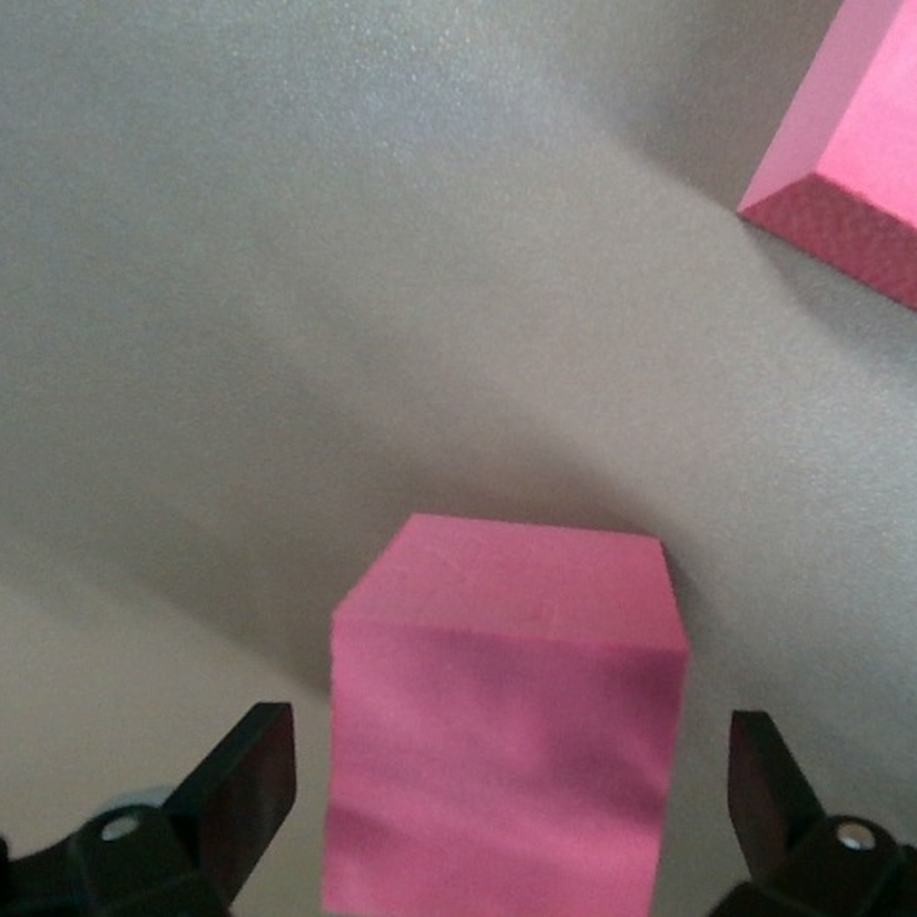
Before grasping, in my camera's picture, do I need to go up or down to point straight at the red block?
1. down
2. up
=> 2
How far is the red block from me, looking through this camera?
1. 12 cm
2. 23 cm
=> 1
